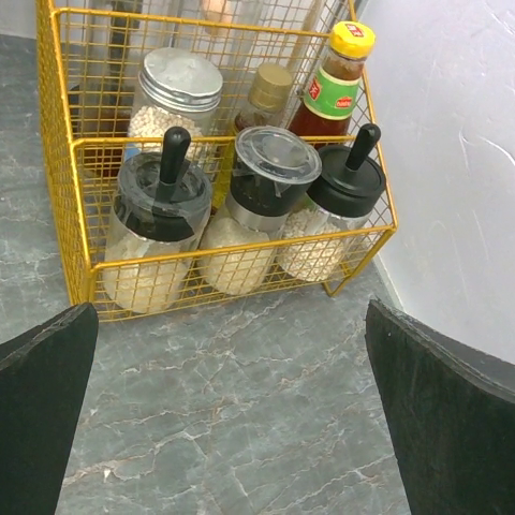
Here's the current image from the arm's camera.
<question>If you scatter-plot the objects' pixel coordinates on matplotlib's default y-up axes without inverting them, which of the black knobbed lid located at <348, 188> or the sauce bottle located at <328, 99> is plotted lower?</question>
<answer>the sauce bottle</answer>
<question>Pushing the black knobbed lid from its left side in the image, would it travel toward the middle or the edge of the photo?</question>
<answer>the edge</answer>
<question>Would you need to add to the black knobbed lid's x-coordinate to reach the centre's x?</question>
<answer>no</answer>
